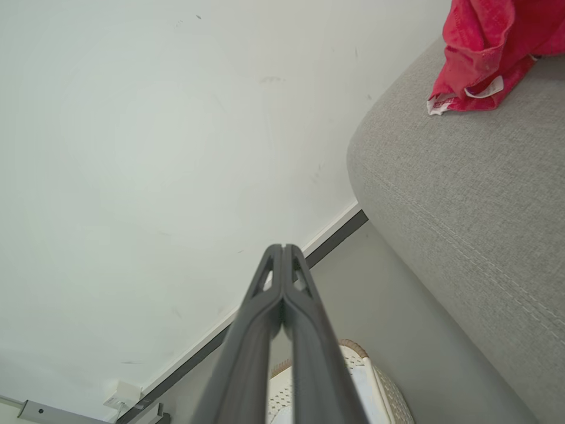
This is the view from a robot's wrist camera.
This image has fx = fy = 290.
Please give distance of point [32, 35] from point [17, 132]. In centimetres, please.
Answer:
18.3cm.
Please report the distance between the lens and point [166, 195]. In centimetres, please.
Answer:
67.5cm.
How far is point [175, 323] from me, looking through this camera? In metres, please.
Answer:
0.863m.
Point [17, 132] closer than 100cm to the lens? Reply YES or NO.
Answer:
YES.
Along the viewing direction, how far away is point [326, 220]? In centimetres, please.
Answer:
78.7cm.
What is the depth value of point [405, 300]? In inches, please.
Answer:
22.7in.
